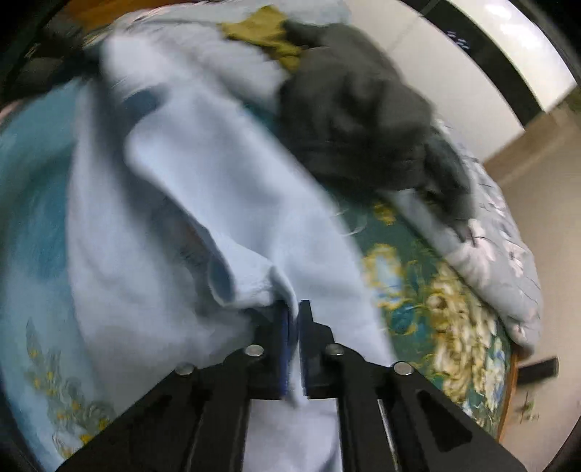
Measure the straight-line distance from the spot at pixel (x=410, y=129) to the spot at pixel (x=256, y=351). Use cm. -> 26.5 cm
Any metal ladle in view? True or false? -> False
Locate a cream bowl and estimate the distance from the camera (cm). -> Cream bowl not found
